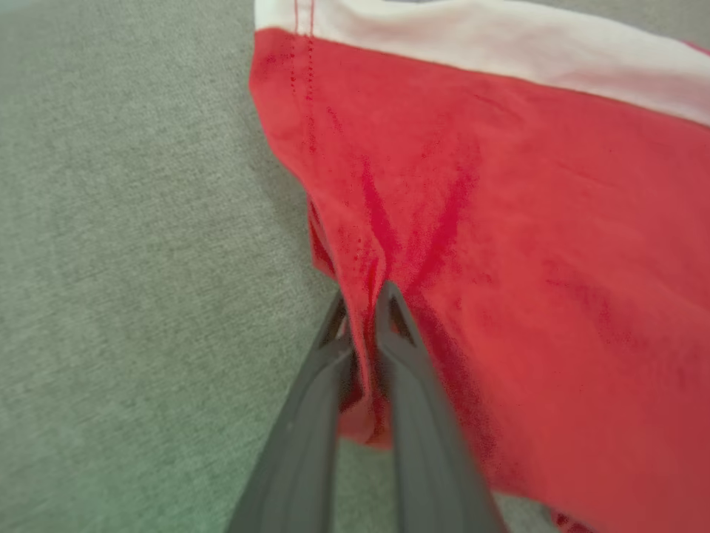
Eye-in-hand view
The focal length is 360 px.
Input: At what distance from the camera does the surface at (51, 271) appear? Answer in a sentence.
Output: The camera is separated from the surface at (51, 271) by 11.8 cm.
Input: Which would the camera see as farther away: the surface at (174, 468) or the surface at (288, 245)? Answer in a sentence.
Output: Between the surface at (174, 468) and the surface at (288, 245), the one lying at greater depth is the surface at (288, 245).
Input: Give the depth of the surface at (199, 76) relative to the camera. Answer in a sentence.
Output: Measured from the camera, the surface at (199, 76) is 16.4 cm away.
Input: What distance is the surface at (126, 243) from the camera at? Answer in a sentence.
Output: The surface at (126, 243) lies at roughly 12.5 cm from the camera.
Input: How far is the surface at (280, 257) from me, looking through this camera? Answer in a sentence.
Output: The surface at (280, 257) appears at a camera distance of 12.9 cm.
Input: how far is it the surface at (51, 271) to the surface at (126, 243)
Answer in a sentence.
Output: Between the surface at (51, 271) and the surface at (126, 243), the distance is 2.5 cm.
Input: From where this photo was taken, how far away is the surface at (122, 369)? Answer in a sentence.
Output: Looking through the camera, the surface at (122, 369) is about 10.7 cm away.
